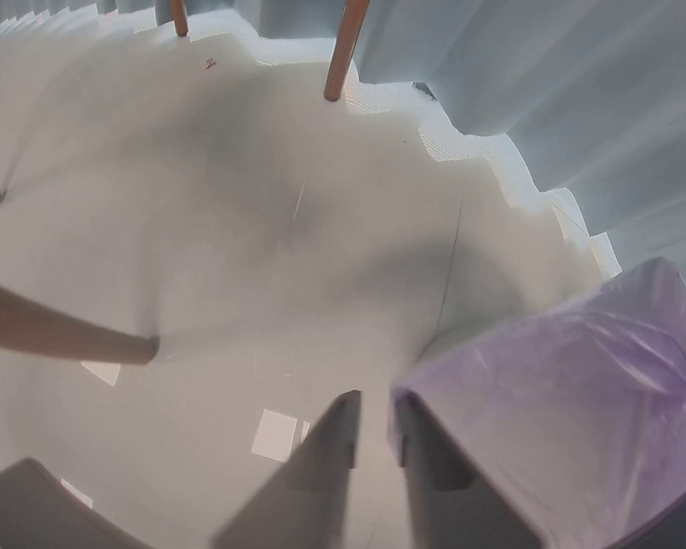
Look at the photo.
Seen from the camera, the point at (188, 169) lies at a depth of 27.5 centimetres.
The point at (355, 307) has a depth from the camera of 28.2 centimetres.
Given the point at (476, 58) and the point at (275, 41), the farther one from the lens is the point at (275, 41).
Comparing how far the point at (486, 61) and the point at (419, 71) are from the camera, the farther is the point at (419, 71).
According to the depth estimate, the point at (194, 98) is 30.0 centimetres from the camera.
